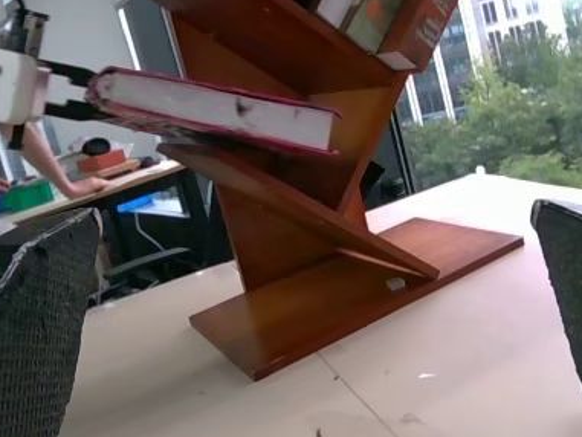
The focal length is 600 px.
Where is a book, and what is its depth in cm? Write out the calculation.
Pixel: (138, 101)
Edge pixels: (88, 90), (328, 136)
Apparent size = sqrt((328 - 88)**2 + (136 - 90)**2) = 244 px
Real size ~ 16.5 cm
Depth = focal length * real size / apparent size = 600 * 16.5 / 244 = 40.6 cm
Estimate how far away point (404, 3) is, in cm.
44.2
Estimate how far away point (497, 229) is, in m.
0.556
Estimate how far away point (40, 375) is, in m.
0.075
